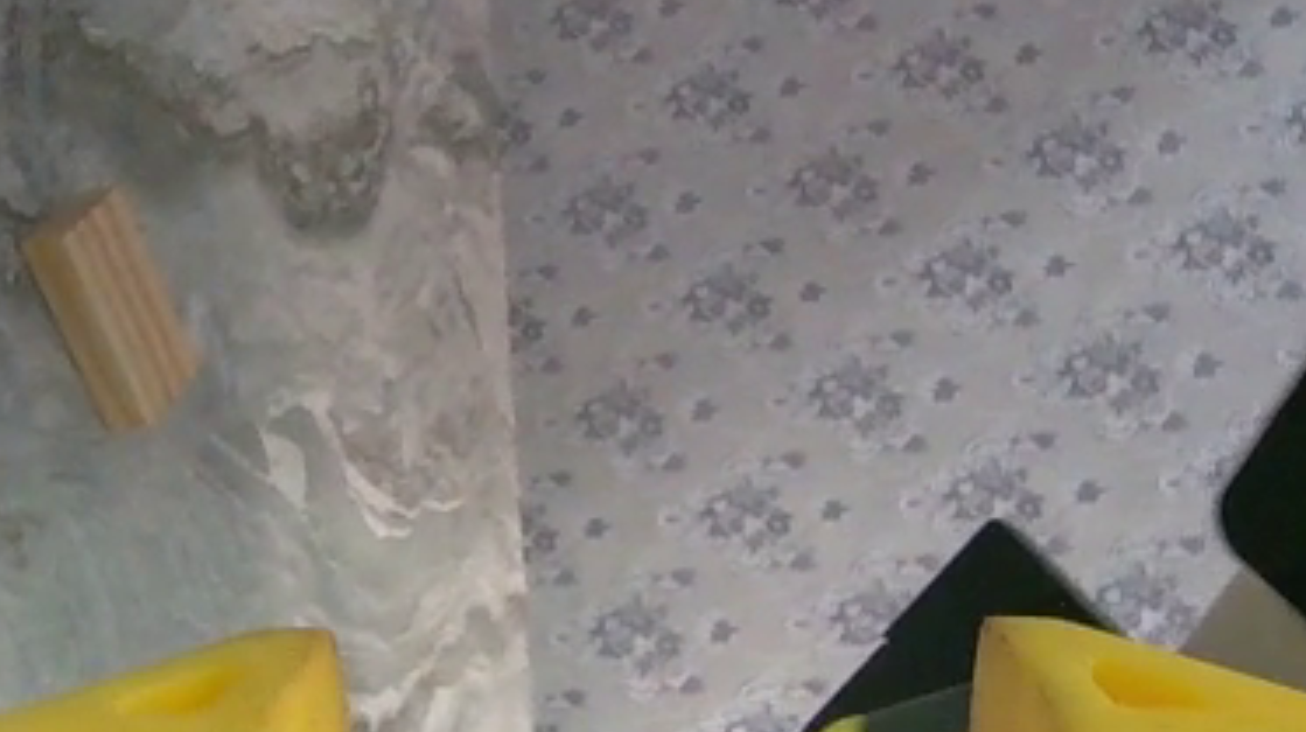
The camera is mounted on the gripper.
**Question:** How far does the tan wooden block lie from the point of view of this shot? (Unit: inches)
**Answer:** about 15 in

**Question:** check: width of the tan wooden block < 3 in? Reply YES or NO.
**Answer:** YES

